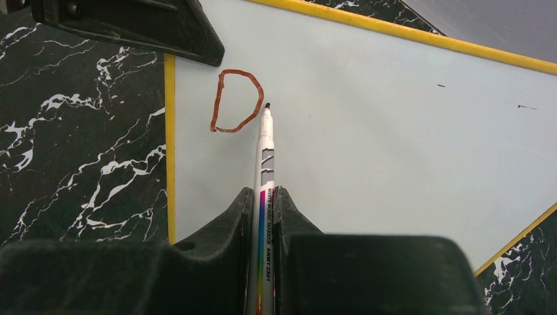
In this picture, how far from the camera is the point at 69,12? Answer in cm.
13.0 cm

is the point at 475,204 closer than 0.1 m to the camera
no

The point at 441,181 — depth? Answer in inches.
9.5 in

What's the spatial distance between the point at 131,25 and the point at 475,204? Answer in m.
0.304 m

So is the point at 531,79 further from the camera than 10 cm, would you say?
yes

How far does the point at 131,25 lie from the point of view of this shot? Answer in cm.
14.4 cm

